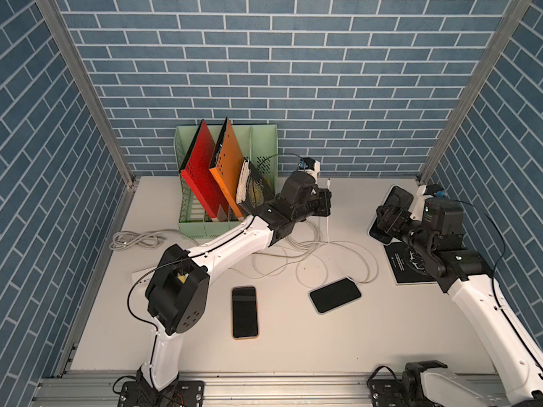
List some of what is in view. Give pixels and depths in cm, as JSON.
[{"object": "phone with orange case", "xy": [244, 298], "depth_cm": 90.3}]
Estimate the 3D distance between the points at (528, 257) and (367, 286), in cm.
40.8
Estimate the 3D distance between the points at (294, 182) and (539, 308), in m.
0.686
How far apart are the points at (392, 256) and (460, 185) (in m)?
0.355
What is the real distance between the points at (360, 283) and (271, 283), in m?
0.269
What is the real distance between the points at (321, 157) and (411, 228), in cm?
58.4
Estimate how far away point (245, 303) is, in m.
0.894
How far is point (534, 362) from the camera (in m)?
0.419
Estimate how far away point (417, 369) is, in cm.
66.0
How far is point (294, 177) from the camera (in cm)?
66.8
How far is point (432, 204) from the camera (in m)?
0.582
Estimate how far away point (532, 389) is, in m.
0.396
